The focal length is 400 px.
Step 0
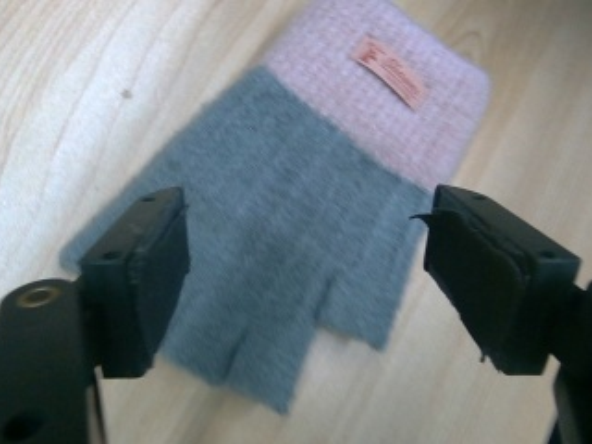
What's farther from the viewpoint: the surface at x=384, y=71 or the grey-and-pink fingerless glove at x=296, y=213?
the surface at x=384, y=71
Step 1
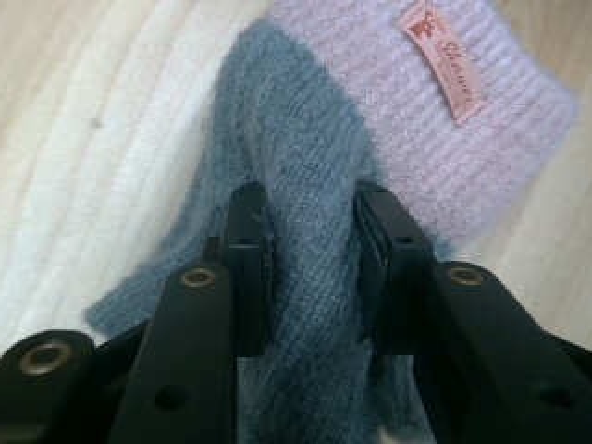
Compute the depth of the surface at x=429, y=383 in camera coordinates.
approximately 0.071 m
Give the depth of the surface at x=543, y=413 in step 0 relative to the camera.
approximately 0.185 m
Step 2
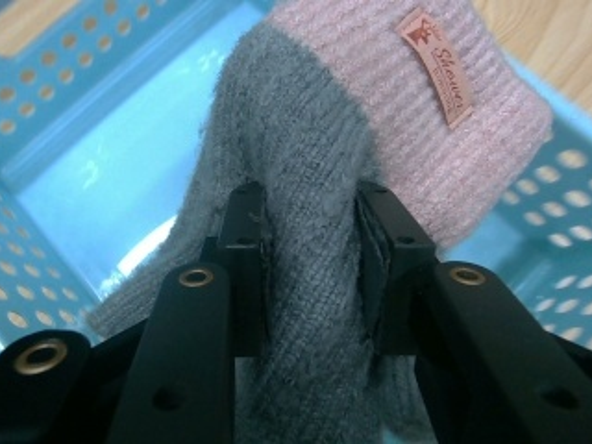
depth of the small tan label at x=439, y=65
approximately 0.124 m
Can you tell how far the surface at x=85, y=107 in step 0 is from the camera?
approximately 0.158 m
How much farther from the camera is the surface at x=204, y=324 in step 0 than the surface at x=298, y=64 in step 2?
0.033 m
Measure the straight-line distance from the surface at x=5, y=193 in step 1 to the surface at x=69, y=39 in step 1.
approximately 0.062 m
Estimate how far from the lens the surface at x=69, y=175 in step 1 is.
approximately 0.141 m
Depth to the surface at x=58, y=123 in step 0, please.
approximately 0.154 m
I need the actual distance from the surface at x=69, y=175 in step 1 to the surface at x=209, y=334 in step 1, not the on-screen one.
approximately 0.110 m
